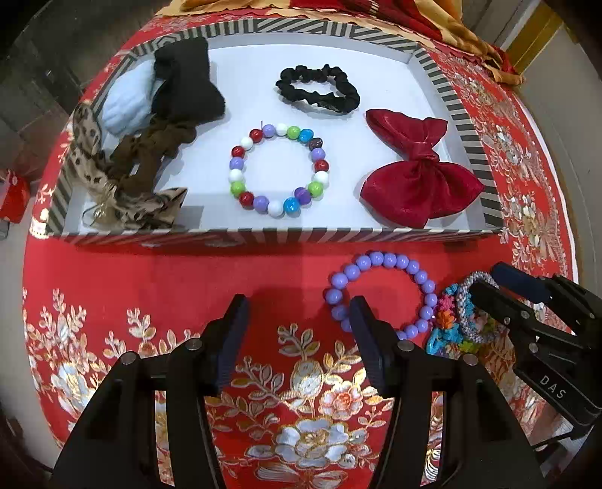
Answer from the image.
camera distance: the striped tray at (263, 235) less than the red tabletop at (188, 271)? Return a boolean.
True
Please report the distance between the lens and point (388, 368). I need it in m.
0.07 m.
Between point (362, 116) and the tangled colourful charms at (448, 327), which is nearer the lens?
The tangled colourful charms at (448, 327).
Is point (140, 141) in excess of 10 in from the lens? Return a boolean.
False
